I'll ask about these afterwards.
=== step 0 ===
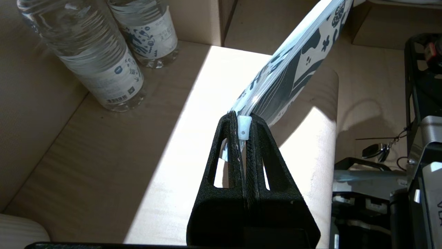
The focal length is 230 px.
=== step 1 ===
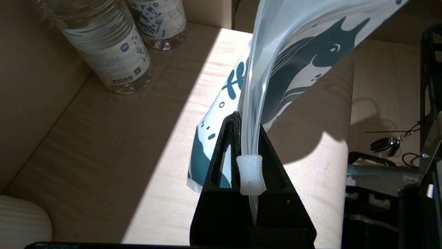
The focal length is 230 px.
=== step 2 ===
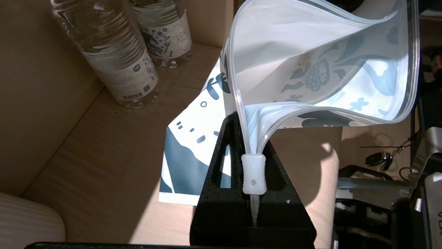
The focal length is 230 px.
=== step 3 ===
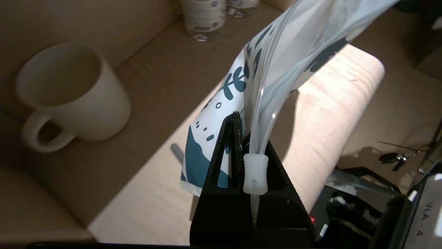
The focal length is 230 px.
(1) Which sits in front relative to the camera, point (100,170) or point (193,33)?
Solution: point (100,170)
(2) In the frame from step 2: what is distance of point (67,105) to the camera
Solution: 29 cm
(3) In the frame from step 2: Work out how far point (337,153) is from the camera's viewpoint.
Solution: 29 cm
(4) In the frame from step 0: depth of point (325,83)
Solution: 32 cm
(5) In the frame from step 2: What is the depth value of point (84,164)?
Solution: 28 cm
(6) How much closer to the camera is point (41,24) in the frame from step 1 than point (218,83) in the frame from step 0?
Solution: 10 cm
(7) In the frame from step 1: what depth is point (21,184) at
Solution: 25 cm
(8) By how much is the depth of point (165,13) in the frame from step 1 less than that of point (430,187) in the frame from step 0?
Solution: 6 cm
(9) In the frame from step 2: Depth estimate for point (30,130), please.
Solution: 25 cm
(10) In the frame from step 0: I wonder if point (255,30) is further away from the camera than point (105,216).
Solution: yep
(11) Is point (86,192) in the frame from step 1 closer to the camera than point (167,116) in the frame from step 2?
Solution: yep
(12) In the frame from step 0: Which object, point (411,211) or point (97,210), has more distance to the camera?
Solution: point (411,211)
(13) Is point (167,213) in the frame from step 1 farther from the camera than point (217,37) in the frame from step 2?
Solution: nope
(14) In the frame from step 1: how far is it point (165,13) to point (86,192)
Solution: 23 cm
